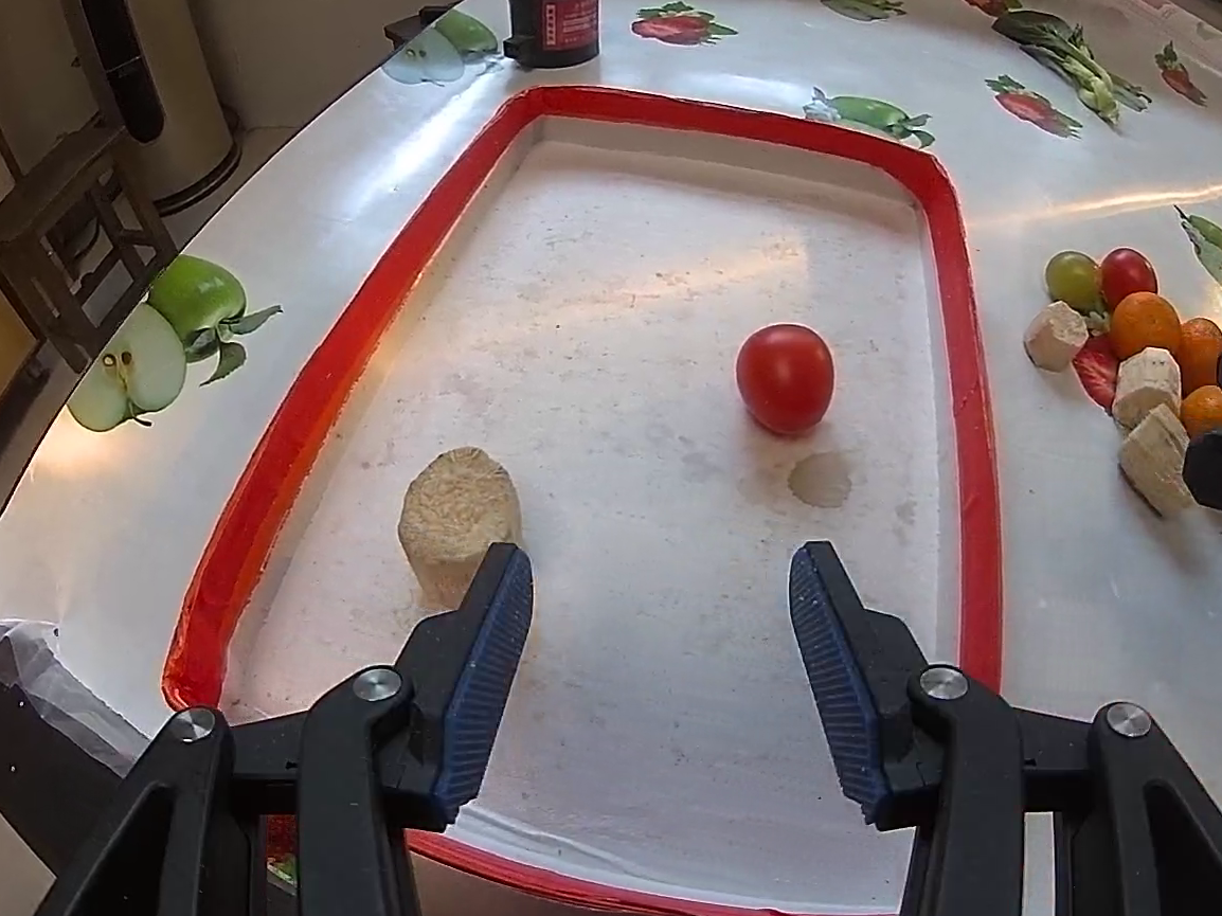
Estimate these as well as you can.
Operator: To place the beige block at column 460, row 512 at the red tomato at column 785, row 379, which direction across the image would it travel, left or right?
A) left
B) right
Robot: B) right
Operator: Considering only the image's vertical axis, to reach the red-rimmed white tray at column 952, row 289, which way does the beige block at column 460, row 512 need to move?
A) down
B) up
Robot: B) up
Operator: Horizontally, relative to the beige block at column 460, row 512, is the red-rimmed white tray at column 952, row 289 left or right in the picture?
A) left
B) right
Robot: B) right
